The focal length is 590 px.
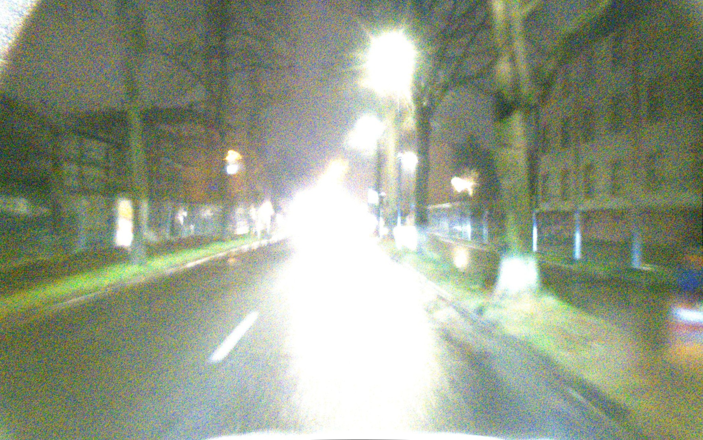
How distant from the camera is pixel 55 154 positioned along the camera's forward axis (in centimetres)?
3592

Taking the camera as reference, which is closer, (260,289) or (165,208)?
(260,289)

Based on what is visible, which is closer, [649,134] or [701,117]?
[701,117]

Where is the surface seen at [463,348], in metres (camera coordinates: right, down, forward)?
(1.28, 1.51, 7.11)

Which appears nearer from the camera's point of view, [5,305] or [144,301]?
[5,305]

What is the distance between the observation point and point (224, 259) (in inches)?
905

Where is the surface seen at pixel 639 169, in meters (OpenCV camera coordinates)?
(14.29, -2.24, 29.91)

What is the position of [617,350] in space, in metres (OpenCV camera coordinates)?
(2.74, 1.34, 6.22)

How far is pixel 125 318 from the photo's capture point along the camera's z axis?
30.5 ft

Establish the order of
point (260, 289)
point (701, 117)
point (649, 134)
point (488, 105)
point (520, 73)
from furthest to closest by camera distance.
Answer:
point (649, 134) → point (701, 117) → point (260, 289) → point (488, 105) → point (520, 73)

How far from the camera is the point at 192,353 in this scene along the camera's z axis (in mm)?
6640

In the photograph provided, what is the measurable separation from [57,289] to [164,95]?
63.2ft

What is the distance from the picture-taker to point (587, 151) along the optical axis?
3616 cm

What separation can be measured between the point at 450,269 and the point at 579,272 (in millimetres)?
3360

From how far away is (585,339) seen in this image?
6773 millimetres

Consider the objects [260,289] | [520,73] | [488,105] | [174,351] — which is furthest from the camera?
[260,289]

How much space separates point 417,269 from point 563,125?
2776cm

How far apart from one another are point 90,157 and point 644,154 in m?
36.7

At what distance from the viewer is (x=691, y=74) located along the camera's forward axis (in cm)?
2566

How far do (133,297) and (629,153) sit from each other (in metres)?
27.0

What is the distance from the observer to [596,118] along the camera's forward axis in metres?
35.1

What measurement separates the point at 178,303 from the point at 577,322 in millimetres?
6821

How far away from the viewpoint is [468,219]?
3077 centimetres
